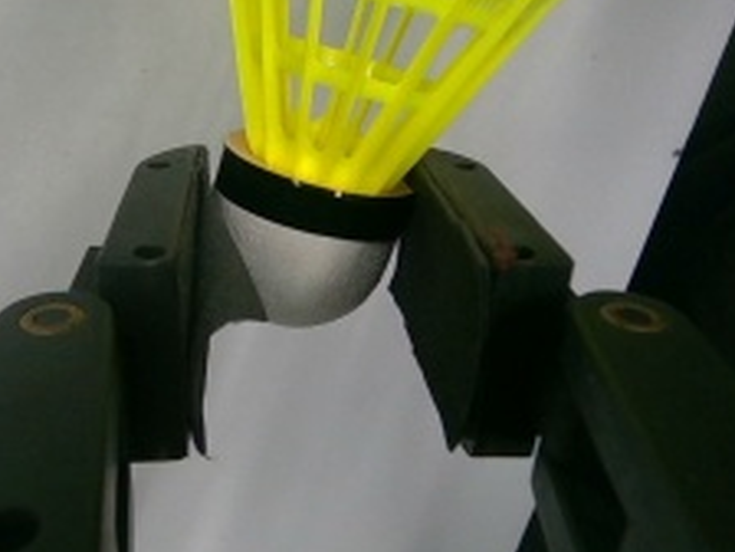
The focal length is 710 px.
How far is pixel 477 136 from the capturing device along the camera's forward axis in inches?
6.31

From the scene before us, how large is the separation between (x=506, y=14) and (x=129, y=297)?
0.051 meters

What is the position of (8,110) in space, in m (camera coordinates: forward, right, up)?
(0.135, -0.073, 0.034)

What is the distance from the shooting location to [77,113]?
0.456 feet

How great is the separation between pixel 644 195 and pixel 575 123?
0.024m

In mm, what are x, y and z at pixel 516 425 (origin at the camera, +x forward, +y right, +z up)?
(85, 17, -17)

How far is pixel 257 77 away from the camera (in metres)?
0.087

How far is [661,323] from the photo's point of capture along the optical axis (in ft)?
0.257

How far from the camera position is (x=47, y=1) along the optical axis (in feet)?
0.439

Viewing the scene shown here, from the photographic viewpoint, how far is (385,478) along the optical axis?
170mm

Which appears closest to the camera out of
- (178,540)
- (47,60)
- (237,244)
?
(237,244)

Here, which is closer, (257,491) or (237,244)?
(237,244)

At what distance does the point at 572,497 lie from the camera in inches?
3.05

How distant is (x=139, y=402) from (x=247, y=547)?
9.9 cm

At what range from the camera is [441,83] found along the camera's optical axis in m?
0.085

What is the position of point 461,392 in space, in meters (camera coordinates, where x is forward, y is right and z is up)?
(0.086, 0.011, -0.014)

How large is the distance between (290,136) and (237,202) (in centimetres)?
1.2

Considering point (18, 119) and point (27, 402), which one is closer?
point (27, 402)

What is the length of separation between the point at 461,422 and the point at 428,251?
2.3 cm

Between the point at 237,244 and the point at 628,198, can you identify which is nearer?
the point at 237,244

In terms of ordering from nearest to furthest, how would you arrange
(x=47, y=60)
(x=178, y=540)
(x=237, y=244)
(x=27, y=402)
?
1. (x=27, y=402)
2. (x=237, y=244)
3. (x=47, y=60)
4. (x=178, y=540)

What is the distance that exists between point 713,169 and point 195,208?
22.2 centimetres

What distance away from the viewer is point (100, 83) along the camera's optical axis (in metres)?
0.139
